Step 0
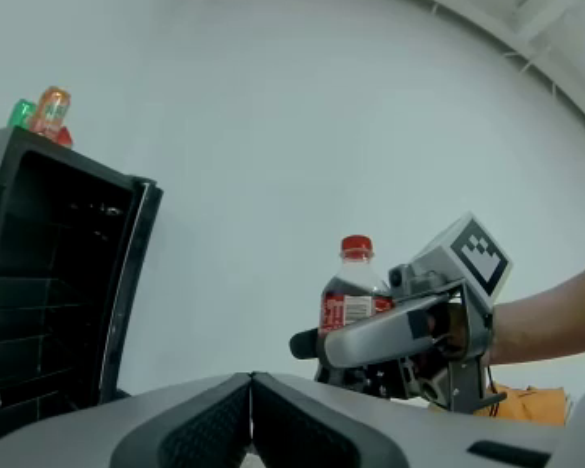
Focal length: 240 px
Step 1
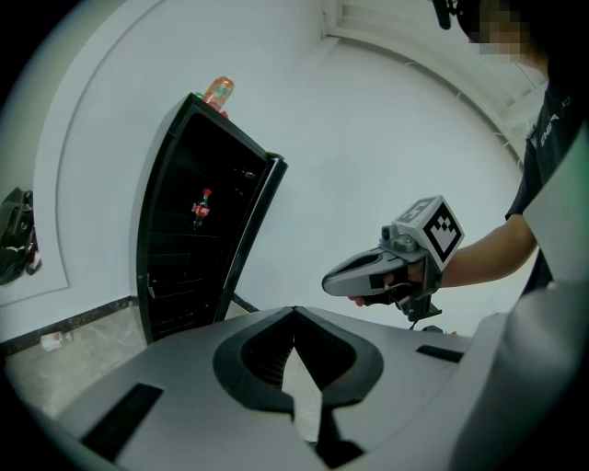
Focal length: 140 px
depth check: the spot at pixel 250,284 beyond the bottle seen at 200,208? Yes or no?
Yes.

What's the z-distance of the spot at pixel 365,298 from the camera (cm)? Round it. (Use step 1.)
Around 19 cm.

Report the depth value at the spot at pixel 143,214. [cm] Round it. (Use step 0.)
Around 60 cm.

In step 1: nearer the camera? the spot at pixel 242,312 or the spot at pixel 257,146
The spot at pixel 257,146.

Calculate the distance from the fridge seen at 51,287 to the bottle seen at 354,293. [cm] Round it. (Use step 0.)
Around 97 cm.

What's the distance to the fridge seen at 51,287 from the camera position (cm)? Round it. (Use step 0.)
Around 59 cm.

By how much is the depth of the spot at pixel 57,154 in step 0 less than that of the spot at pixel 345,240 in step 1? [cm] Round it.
42 cm.

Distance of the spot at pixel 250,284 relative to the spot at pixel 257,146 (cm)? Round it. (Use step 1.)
Around 92 cm.

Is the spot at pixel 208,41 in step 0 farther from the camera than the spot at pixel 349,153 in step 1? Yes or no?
Yes.

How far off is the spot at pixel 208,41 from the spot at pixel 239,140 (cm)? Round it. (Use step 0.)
Around 60 cm.

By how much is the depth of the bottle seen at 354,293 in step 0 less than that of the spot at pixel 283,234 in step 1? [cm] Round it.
70 cm.

